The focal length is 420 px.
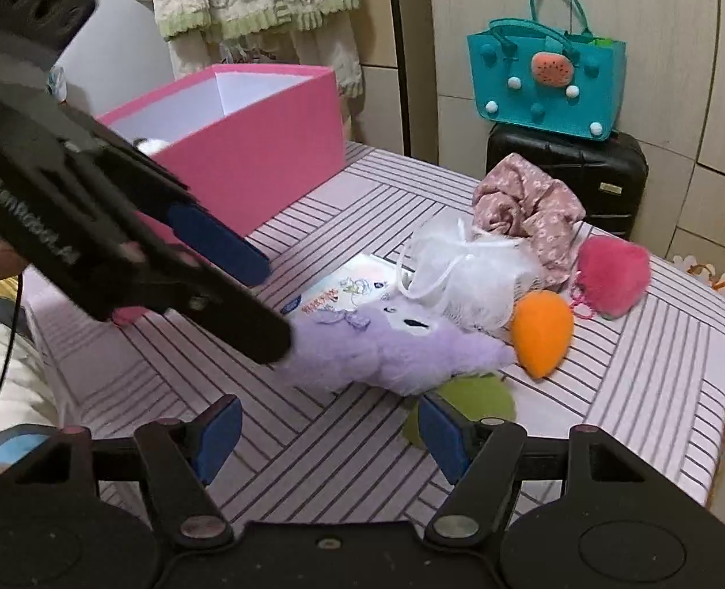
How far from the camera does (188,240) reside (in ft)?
0.62

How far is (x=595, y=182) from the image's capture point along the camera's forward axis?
755 mm

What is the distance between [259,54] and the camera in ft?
4.39

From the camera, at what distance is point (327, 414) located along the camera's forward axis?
232 millimetres

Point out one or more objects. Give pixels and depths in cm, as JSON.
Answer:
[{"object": "pink fluffy ball", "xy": [614, 270], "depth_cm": 25.4}, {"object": "teal bag", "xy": [548, 75], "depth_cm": 68.1}, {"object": "black suitcase", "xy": [577, 177], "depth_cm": 76.9}, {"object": "purple plush", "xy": [392, 345], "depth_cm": 19.3}, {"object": "orange sponge", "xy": [542, 330], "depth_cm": 22.3}, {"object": "pink box", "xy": [247, 155], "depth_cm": 32.9}]

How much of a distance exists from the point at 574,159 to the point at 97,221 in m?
0.86

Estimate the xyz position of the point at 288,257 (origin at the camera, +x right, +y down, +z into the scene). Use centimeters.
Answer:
(-5.9, -3.0, 34.0)

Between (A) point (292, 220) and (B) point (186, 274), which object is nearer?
(B) point (186, 274)

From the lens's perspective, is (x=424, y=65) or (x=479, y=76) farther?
(x=424, y=65)

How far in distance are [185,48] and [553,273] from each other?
1.01 metres

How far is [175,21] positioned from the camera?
766mm

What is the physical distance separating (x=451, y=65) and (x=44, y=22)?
1048 mm

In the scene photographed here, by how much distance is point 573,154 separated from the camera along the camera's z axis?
751 millimetres

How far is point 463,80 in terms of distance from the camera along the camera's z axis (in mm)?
984

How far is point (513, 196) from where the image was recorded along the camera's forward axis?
0.30 m

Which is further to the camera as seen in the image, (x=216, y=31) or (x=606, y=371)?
(x=216, y=31)

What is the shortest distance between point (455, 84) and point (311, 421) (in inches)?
40.51

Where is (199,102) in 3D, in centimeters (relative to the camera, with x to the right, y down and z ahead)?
(-20.0, -24.4, 47.3)
